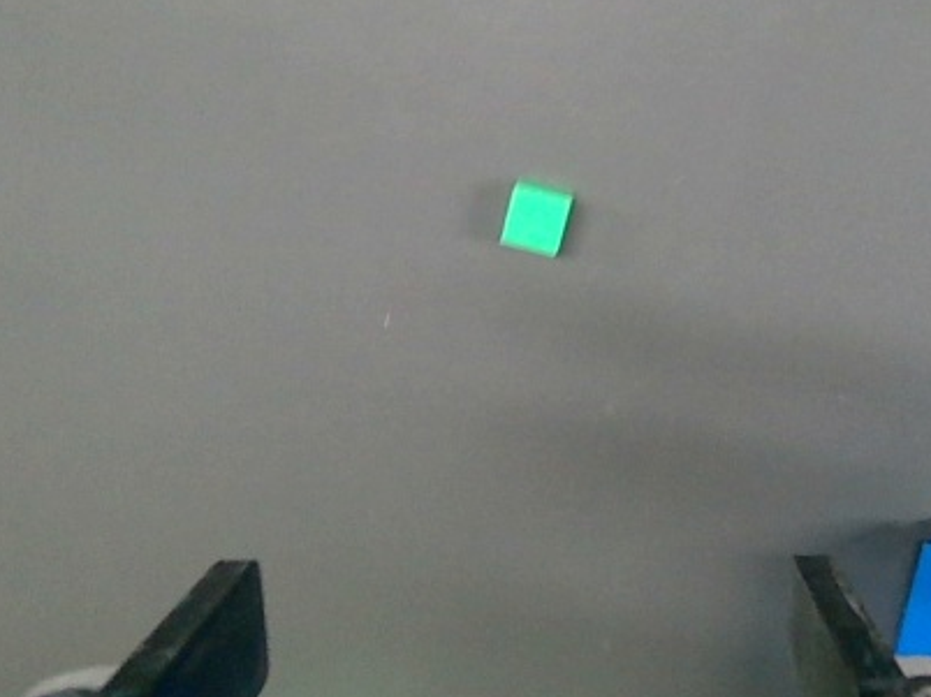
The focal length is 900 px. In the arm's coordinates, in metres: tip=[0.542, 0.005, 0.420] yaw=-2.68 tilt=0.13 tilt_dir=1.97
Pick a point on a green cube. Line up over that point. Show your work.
Green cube: at (536, 218)
Spot straight below the gripper: (575, 231)
Error right in the image ~ -0.023 m
Error up in the image ~ 0.014 m
Image right, in the arm's axes = (cos(yaw), sin(yaw)) = (cos(-2.68), sin(-2.68)) = (-0.895, -0.445)
Image up, in the arm's axes = (-sin(yaw), cos(yaw)) = (0.445, -0.895)
Move = error right * image right + error up * image up = -0.023 * (-0.895, -0.445) + 0.014 * (0.445, -0.895) = (0.027, -0.002) m
Target = tip + move = (0.542, 0.005) + (0.027, -0.002) = (0.569, 0.003) m
Length of the move = sqrt(0.027**2 + (-0.002)**2) = 0.027 m
Lined up before moving (within 0.02 m)? 0.027 >= 0.02, so no
